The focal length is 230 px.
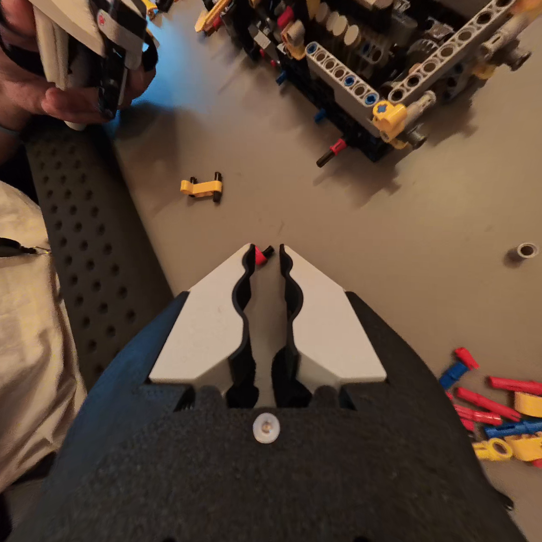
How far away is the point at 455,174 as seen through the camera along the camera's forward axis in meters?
0.127

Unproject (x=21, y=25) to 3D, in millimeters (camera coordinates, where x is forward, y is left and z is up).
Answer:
(133, 146, 143)

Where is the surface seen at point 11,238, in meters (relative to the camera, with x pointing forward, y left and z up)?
(0.248, 0.283, 0.035)

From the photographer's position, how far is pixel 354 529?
3.7 cm

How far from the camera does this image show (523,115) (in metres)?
0.119

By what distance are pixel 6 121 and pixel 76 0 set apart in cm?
22.9

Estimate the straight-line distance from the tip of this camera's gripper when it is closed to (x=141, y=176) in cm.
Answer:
16.1

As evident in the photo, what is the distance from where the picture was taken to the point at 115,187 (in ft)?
0.698

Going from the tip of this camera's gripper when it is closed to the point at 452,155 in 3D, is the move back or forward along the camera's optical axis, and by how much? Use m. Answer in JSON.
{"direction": "back", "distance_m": 0.023}

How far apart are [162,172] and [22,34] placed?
4.09 inches

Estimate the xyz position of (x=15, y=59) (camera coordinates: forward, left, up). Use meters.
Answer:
(0.153, 0.171, 0.142)

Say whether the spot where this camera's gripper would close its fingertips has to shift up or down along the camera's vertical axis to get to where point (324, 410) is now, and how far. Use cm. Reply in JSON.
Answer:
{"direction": "down", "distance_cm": 4.7}

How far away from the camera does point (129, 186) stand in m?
0.224

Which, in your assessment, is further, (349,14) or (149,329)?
(349,14)

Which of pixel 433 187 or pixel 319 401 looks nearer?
pixel 319 401

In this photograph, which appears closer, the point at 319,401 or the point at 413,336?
the point at 319,401

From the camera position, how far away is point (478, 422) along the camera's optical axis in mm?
109

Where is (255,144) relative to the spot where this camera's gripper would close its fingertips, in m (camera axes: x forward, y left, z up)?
(0.026, 0.012, 0.084)

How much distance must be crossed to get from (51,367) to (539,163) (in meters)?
0.412

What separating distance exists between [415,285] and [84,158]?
30.4 centimetres

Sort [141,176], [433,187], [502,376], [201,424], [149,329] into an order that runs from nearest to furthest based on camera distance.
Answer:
[201,424] < [149,329] < [502,376] < [433,187] < [141,176]

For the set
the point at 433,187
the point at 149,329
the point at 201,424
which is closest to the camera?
the point at 201,424

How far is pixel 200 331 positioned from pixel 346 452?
0.053 m

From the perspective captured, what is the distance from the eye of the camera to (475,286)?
0.118 metres

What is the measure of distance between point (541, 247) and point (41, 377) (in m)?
0.402

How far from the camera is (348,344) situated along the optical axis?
73mm

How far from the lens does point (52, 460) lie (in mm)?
257
